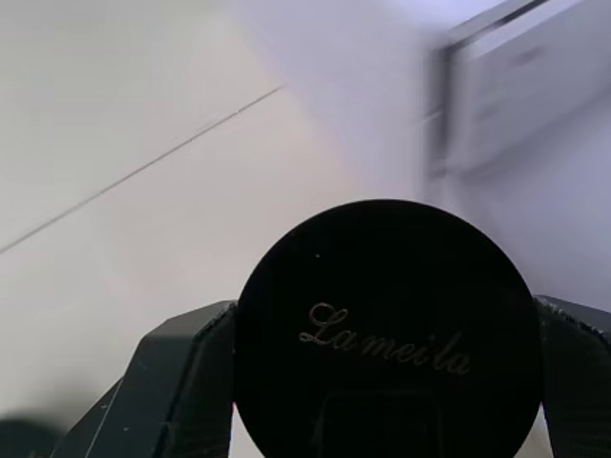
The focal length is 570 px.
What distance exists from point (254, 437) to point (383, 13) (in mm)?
116

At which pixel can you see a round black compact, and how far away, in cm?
(386,348), 8.8 cm

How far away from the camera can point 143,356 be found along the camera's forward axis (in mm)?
70

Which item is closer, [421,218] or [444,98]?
[421,218]

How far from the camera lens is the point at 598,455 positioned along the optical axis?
2.68 inches

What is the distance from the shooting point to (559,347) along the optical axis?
81 mm

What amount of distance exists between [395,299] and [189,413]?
0.038 meters

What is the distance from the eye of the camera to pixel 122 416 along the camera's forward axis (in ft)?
0.200

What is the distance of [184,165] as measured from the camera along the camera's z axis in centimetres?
30.2

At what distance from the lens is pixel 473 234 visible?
9.1 cm

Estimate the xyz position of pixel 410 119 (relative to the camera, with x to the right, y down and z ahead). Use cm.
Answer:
(3.3, -3.4, 17.7)

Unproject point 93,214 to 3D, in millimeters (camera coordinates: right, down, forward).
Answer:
(-109, -7, 296)

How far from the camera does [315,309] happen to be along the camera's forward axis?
9.0 centimetres

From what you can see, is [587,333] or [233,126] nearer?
[587,333]

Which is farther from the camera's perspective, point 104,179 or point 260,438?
point 104,179

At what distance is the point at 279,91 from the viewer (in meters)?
0.315

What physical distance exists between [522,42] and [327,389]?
118 millimetres
